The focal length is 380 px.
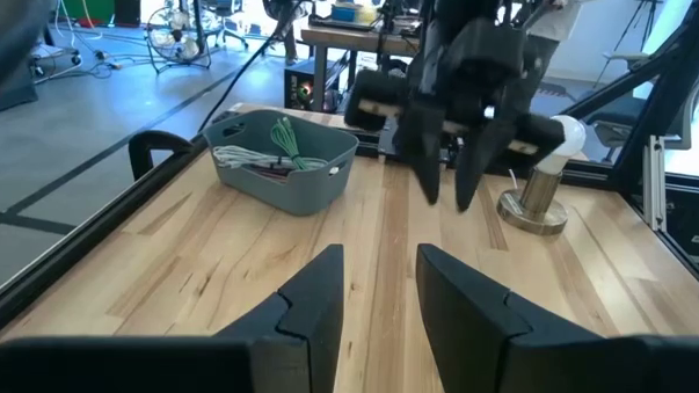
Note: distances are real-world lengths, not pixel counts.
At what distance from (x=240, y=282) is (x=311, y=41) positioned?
164.4 cm

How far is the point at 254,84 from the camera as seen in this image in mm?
3503

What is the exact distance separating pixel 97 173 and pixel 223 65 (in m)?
2.358

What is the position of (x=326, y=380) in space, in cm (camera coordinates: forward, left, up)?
(7.6, 0.5, -3.8)

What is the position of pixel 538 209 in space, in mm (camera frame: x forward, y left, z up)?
(531, -268, -18)

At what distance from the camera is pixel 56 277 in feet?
1.248

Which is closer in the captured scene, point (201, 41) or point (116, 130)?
point (116, 130)

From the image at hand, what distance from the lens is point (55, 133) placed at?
2475 millimetres

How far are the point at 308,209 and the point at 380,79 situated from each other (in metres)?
0.238

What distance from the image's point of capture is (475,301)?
7.0 centimetres

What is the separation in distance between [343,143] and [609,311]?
388 millimetres

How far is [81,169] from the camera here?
2.128 metres

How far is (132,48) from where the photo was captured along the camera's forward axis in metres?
4.026

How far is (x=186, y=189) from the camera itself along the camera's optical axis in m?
0.544

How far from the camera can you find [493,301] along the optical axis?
7.0 cm

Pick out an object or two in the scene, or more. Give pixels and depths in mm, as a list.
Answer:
- brass-based lamp (537,195): 524 mm
- teal bin (282,160): 556 mm

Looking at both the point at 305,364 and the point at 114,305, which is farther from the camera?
the point at 114,305
